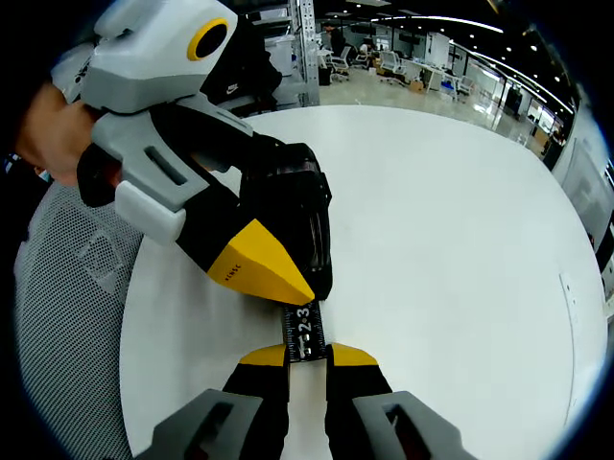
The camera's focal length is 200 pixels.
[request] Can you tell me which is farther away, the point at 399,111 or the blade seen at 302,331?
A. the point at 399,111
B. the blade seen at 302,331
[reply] A.
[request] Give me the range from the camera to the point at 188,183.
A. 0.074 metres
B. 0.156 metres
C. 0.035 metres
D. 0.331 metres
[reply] A.
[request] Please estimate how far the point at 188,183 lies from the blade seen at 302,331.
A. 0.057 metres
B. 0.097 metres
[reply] B.
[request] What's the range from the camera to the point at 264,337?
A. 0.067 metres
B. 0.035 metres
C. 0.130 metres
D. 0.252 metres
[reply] C.
